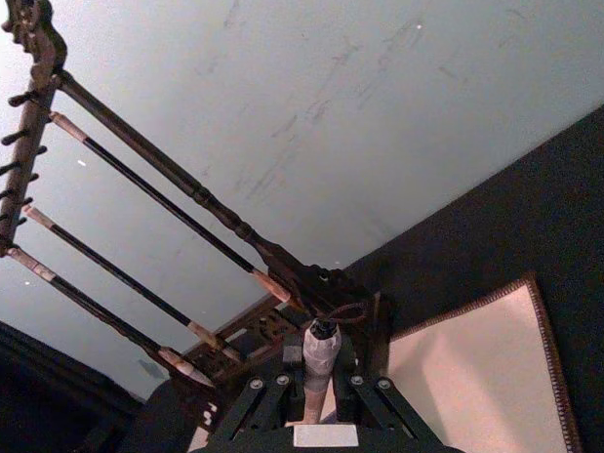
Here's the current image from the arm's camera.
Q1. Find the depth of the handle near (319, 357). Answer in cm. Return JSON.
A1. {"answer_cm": 14.5}

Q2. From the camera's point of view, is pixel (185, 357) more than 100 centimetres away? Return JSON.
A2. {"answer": false}

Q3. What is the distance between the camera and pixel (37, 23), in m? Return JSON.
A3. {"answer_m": 0.232}

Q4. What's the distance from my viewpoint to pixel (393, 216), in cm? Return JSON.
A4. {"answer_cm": 44.9}

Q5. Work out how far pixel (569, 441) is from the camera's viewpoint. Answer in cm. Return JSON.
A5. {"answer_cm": 17.9}

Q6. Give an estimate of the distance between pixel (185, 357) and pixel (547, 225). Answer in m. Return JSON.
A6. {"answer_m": 0.386}

